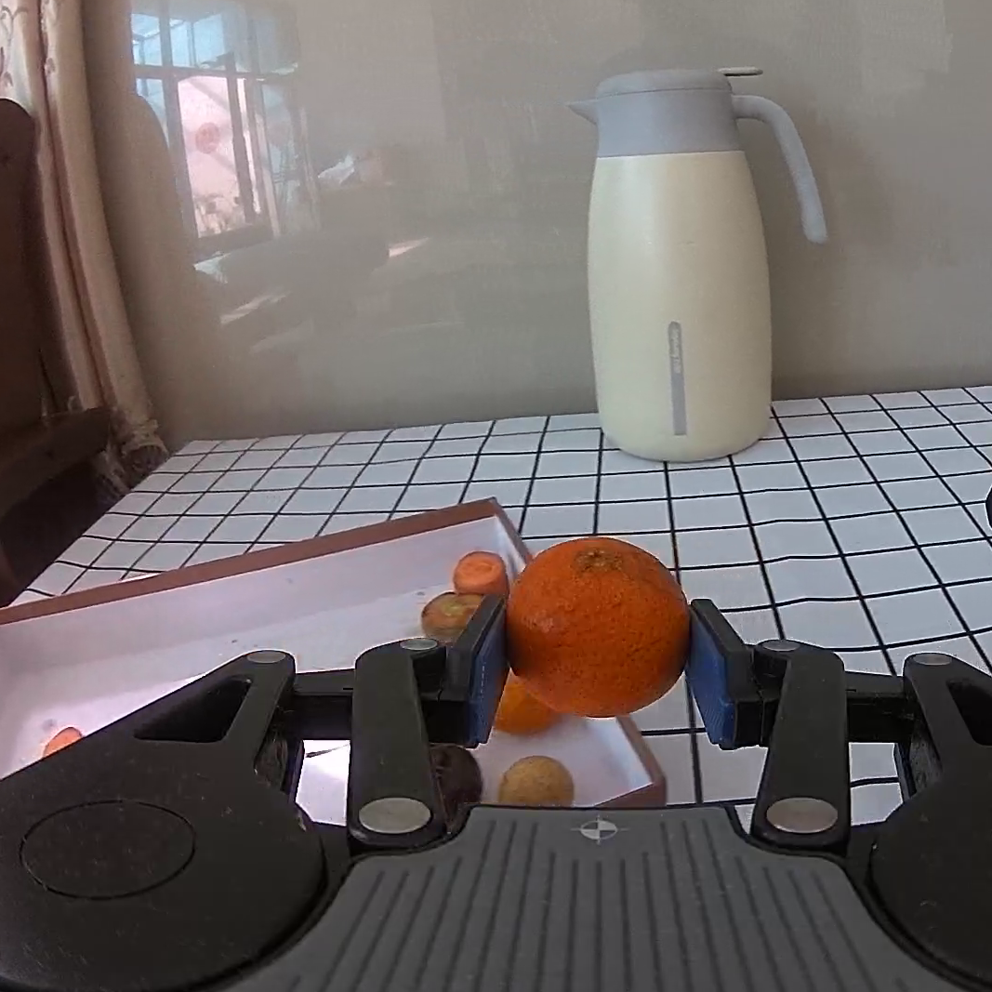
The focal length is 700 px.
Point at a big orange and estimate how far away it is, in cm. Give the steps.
Position in the image: (597, 613)
Endpoints: (598, 537), (598, 716)
Size in the image = 716 - 537 = 179 px
Real size: about 3.7 cm
Depth = focal length * real size / size in the image = 700 * 3.7 / 179 = 14.5 cm
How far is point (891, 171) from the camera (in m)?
0.530
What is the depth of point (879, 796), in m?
0.225
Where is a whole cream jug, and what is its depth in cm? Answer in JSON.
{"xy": [680, 282], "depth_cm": 44.6}
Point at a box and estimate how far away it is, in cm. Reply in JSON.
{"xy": [80, 659], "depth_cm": 30.8}
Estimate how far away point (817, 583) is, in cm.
35.7
